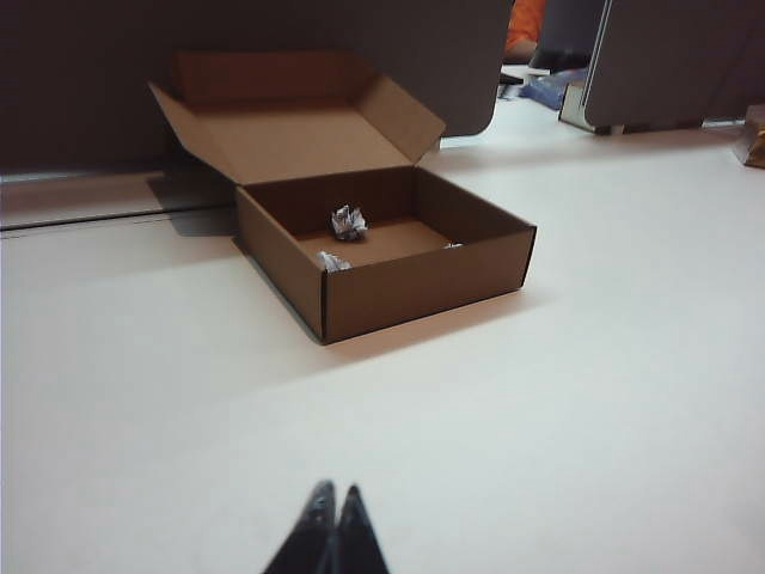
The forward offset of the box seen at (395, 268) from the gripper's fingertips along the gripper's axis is 12 inches.
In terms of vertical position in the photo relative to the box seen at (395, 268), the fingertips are further down.
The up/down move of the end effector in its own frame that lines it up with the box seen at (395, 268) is 4 inches down.
